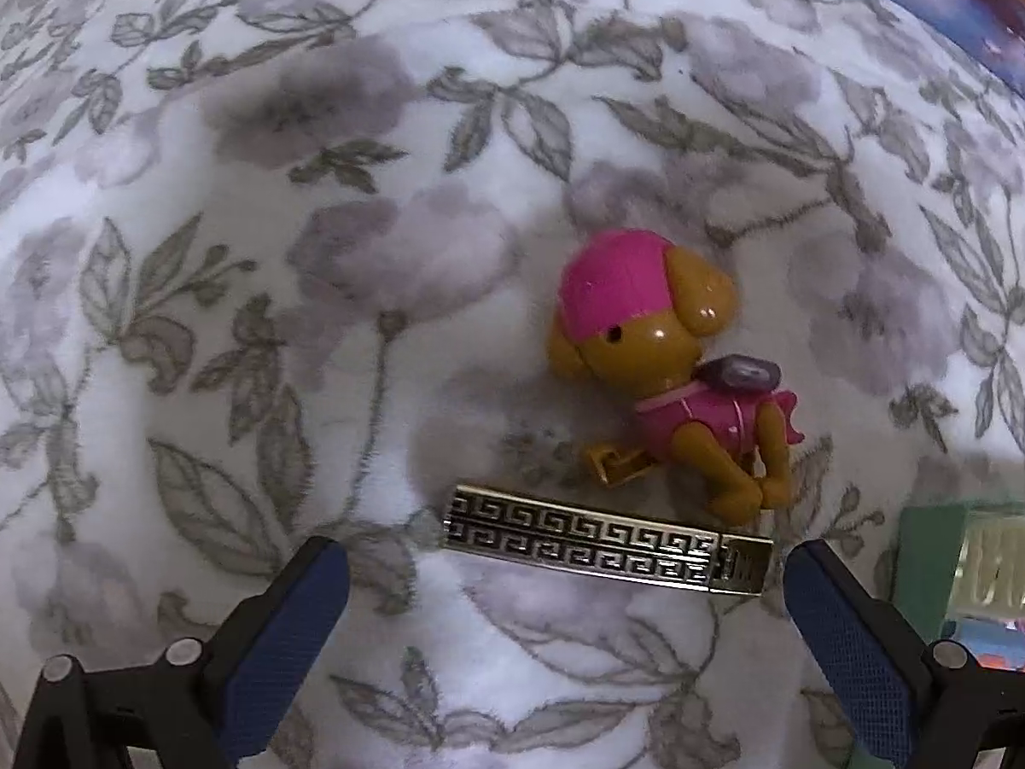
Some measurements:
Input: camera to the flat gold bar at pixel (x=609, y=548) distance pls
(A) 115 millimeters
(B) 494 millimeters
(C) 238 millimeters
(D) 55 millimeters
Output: A
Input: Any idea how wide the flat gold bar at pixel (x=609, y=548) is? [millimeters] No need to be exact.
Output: 15 millimeters
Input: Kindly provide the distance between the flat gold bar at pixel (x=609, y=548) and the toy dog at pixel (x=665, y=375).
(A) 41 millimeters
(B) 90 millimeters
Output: A
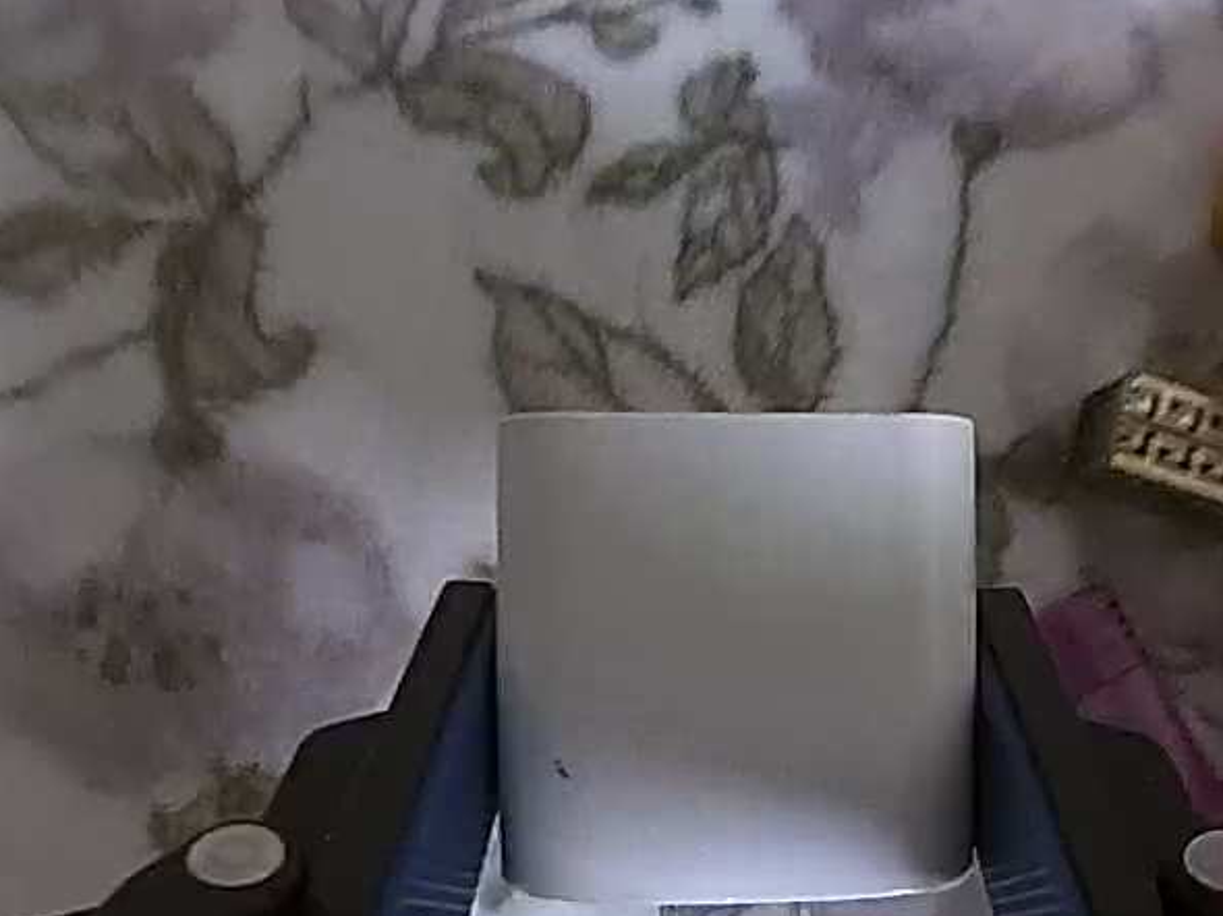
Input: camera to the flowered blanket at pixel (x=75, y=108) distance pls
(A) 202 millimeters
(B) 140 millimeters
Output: A
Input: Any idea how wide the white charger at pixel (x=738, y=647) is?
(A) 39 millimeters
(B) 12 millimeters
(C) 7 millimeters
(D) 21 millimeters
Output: A
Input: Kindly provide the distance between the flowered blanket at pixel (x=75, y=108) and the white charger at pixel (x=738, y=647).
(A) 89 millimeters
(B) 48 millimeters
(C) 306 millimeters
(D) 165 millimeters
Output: D
